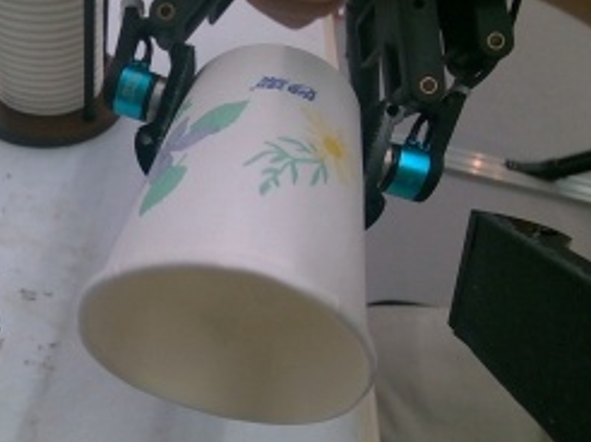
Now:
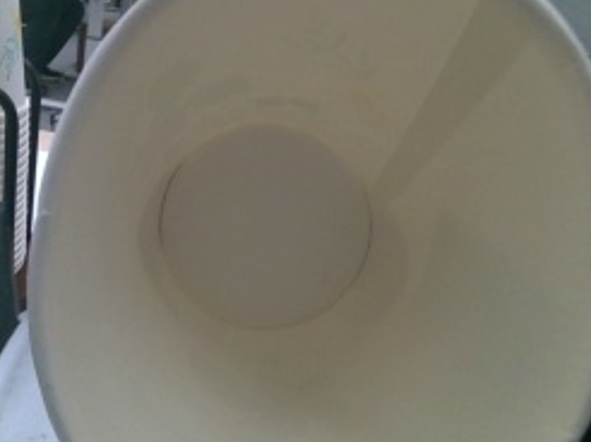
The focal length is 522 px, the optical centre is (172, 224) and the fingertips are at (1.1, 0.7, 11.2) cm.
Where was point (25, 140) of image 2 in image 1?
out of view
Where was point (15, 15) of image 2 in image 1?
out of view
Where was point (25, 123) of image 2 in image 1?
out of view
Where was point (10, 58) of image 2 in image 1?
out of view
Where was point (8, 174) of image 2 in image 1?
[88, 11]
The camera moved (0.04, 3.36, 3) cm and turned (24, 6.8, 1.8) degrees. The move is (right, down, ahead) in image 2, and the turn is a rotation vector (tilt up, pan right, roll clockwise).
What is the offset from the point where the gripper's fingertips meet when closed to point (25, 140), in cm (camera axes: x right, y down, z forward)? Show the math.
Same point in image 1: out of view, so can't triangulate
Depth ≈ 27.3 cm
Right of the camera = (x − centre x) × depth / focal length = (25 − 172) × 27.3 / 522 = -7.7 cm
Down from the camera = (y − centre y) × depth / focal length = (140 − 224) × 27.3 / 522 = -4.4 cm
Offset = (right, down, depth) − fingertips = (-7.7, -4.4, 27.3) − (1.1, 0.7, 11.2) = (-8.8, -5.1, 16.1) cm
Would closing now pinch that exact spot? no
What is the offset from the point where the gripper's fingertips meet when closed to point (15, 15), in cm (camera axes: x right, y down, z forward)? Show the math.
Same point in image 1: out of view, so can't triangulate
Depth ≈ 25.1 cm
Right of the camera = (x − centre x) × depth / focal length = (15 − 172) × 25.1 / 522 = -7.5 cm
Down from the camera = (y − centre y) × depth / focal length = (15 − 224) × 25.1 / 522 = -10.0 cm
Offset = (right, down, depth) − fingertips = (-7.5, -10.0, 25.1) − (1.1, 0.7, 11.2) = (-8.6, -10.7, 13.9) cm
Would closing now pinch that exact spot? no
